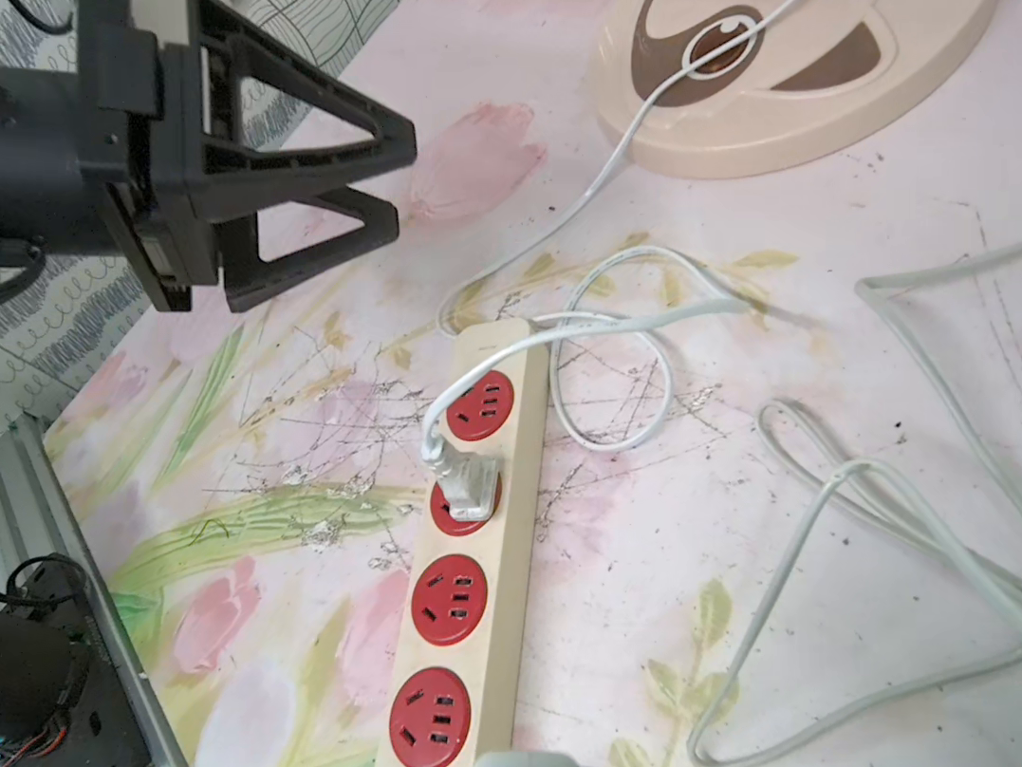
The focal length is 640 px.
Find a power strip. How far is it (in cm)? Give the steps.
Location: (468, 584)
Edges: (401, 625), (520, 646)
Span in pixels = √((520 - 401)² + (646 - 625)²) = 121 px
True span ≈ 5.3 cm
Distance = focal length · true span / span in pixels = 640 · 5.3 / 121 = 28.0 cm
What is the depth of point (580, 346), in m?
0.343
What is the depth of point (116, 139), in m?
0.188
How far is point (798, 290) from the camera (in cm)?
30.0
